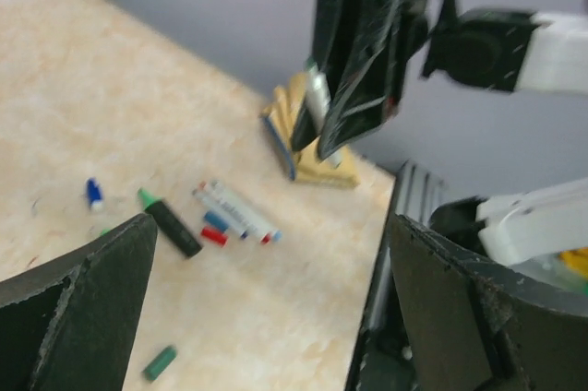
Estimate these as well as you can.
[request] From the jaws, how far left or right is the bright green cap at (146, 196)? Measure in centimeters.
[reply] left by 14.1 cm
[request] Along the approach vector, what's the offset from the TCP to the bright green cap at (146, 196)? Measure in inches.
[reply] approx. 7.4 in
